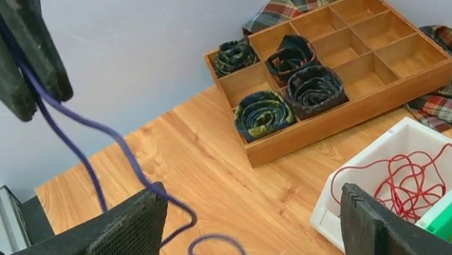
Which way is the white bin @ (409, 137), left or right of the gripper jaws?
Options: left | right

right

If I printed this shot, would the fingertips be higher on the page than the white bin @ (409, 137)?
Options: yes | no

no

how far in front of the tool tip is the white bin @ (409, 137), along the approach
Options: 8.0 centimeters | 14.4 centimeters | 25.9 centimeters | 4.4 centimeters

25.9 centimeters

